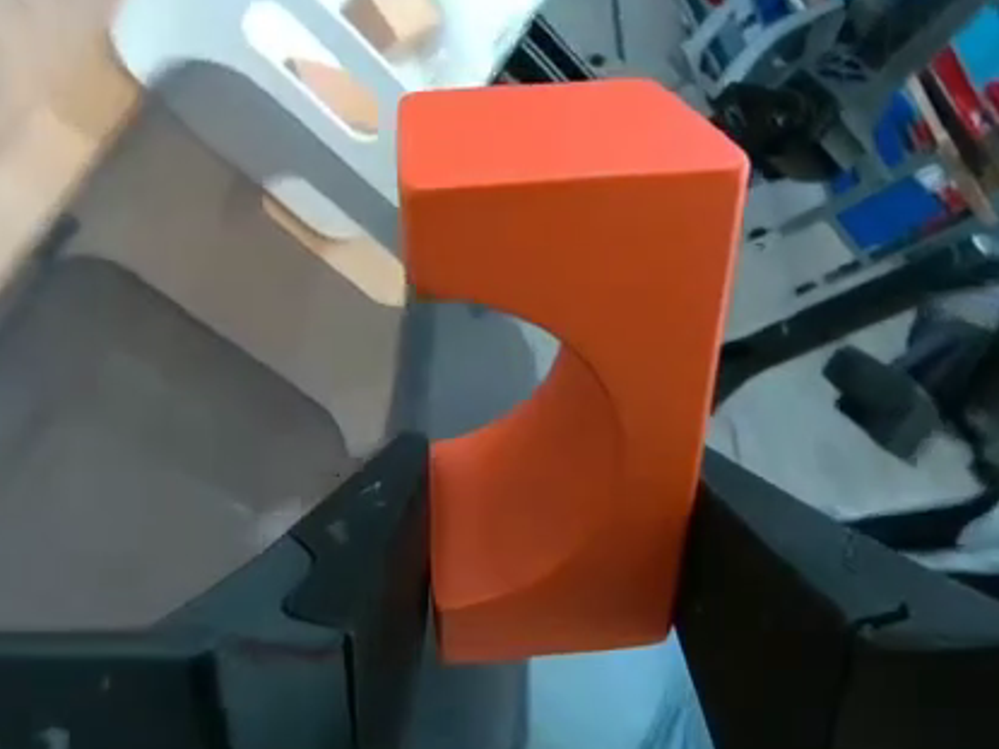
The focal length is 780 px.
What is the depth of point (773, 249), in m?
3.664
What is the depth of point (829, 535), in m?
0.072
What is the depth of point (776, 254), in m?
3.663
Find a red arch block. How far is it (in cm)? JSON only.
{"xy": [576, 184], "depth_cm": 6.7}
